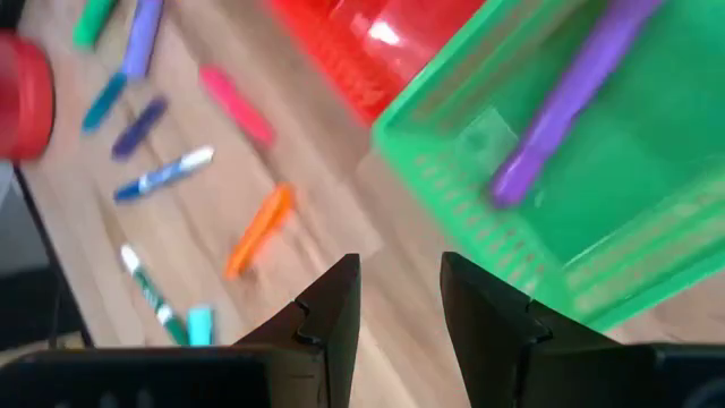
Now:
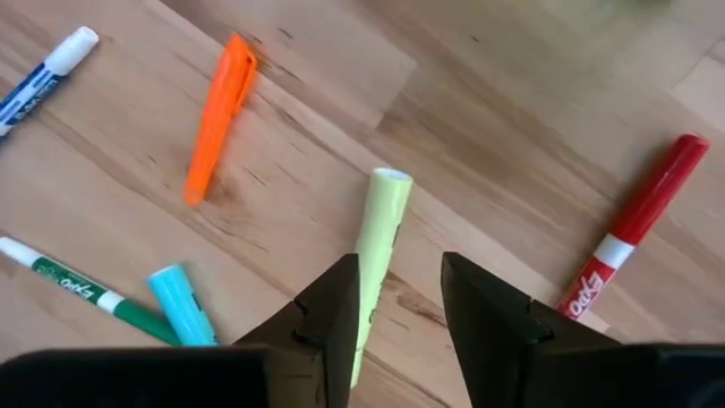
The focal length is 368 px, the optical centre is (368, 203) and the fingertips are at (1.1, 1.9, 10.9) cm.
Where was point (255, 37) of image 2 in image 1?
[294, 189]
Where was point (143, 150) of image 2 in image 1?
[216, 229]
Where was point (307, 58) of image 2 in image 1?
[319, 213]
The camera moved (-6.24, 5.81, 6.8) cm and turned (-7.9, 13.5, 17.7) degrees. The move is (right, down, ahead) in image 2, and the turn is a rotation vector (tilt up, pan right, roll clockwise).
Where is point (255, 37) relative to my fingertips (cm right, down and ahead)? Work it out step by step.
Match in image 1: (294, 189)
Lens distortion: small
With the camera's turn undone = (294, 189) rotated by (7.9, -13.5, -17.7) degrees = (188, 175)
Parallax in y = 175 − 37 = 138 px
Pixels from centre = 175 − 203 = -28 px
Depth = (focal length × move down − pixels from centre × move ahead) / parallax = (368 × 5.81 − (-28) × 6.8) / 138 = (2138.08 − (-190.4)) / 138 = 2328.48 / 138 = 16.9 cm
Right of the camera = (x − centre x) × depth / focal length = (255 − 368) × 16.9 / 368 = -5.2 cm
Down from the camera = (y − centre y) × depth / focal length = (37 − 203) × 16.9 / 368 = -7.6 cm
From the fingertips = (right, down, depth) − fingertips = (-5.2, -7.6, 16.9) − (1.1, 1.9, 10.9) = (-6.3, -9.5, 6.0) cm
Between the fingers? no
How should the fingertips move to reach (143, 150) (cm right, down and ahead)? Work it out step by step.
Match in image 1: (216, 229)
Lens distortion: small
With the camera's turn undone = (216, 229) rotated by (7.9, -13.5, -17.7) degrees = (115, 244)
Parallax in y = 244 − 150 = 94 px
Pixels from centre = 244 − 203 = 41 px
Depth = (focal length × move down − pixels from centre × move ahead) / parallax = (368 × 5.81 − 41 × 6.8) / 94 = (2138.08 − 278.8) / 94 = 1859.28 / 94 = 19.8 cm
Right of the camera ≈ -12.3 cm
Down from the camera ≈ -2.9 cm
From the fingertips = (right, down, depth) − fingertips = (-12.3, -2.9, 19.8) − (1.1, 1.9, 10.9) = (-13.4, -4.8, 8.9) cm
Between the fingers? no
